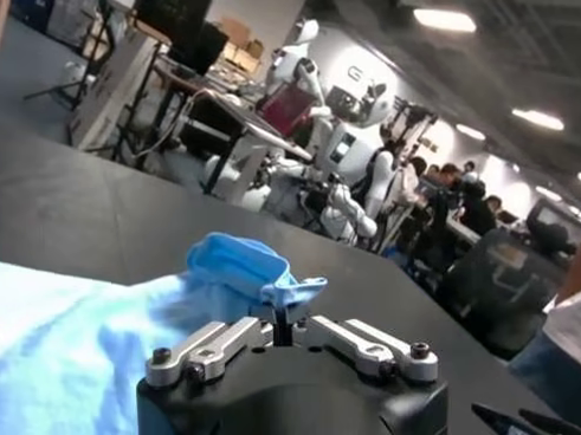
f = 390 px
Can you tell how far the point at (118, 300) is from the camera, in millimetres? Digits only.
298
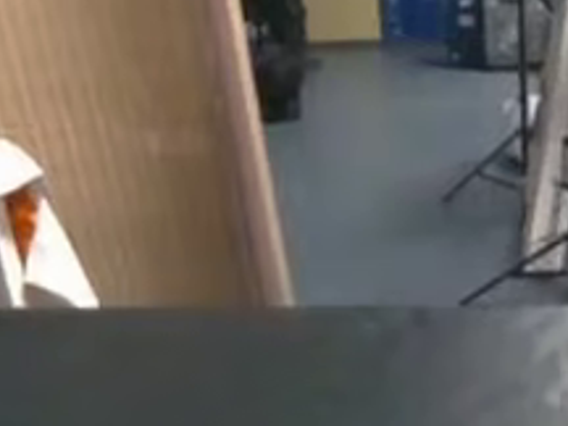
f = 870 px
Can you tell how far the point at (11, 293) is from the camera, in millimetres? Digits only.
1370
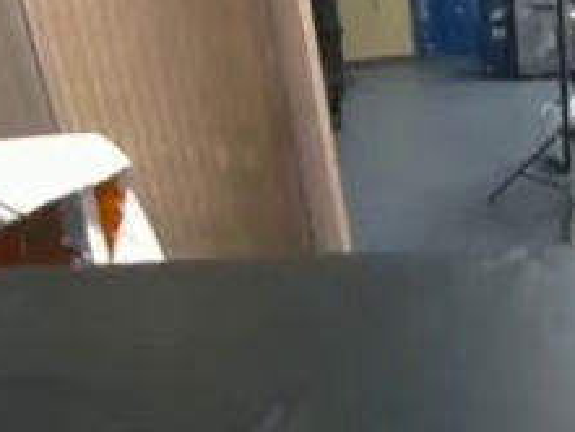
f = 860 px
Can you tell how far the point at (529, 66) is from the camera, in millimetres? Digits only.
5865
